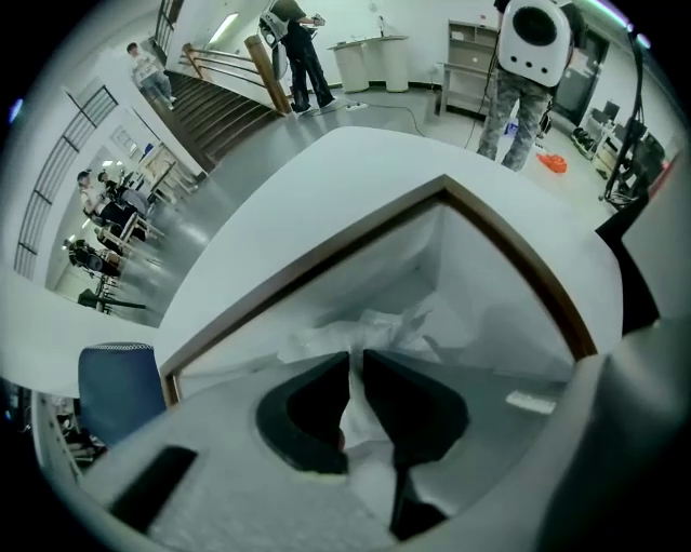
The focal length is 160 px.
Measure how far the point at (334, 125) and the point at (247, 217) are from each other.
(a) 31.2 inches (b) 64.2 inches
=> (b) 64.2 inches
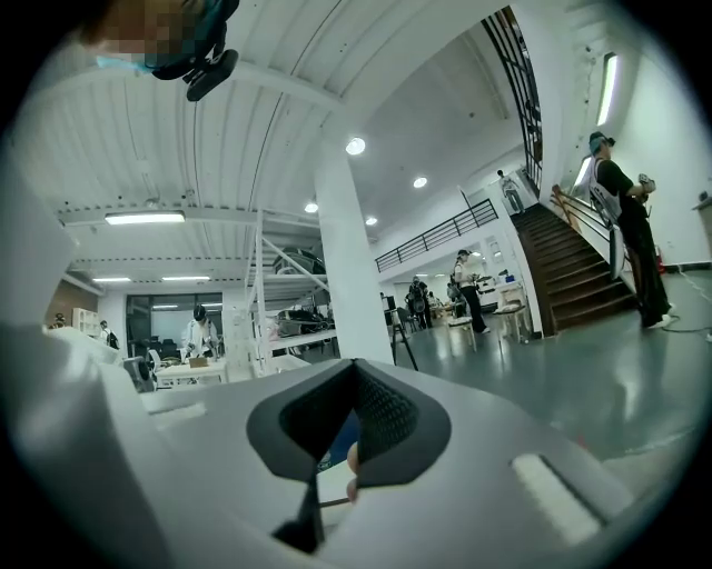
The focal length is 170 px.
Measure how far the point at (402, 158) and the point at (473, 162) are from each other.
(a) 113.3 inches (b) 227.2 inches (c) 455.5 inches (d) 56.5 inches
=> (a) 113.3 inches
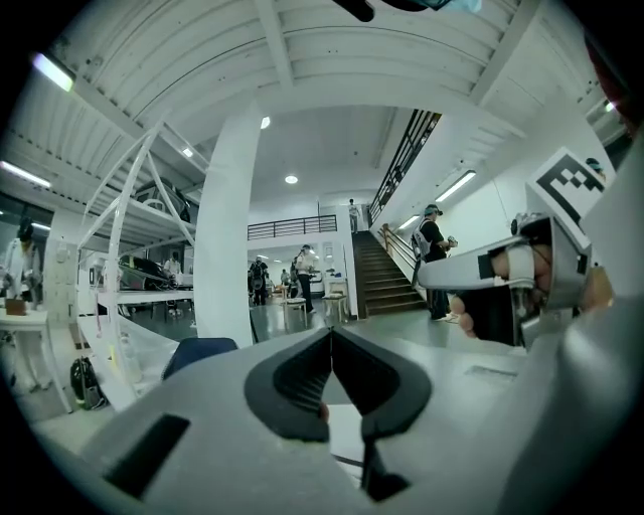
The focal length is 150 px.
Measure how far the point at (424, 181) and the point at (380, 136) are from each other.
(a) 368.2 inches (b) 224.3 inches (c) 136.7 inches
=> (c) 136.7 inches
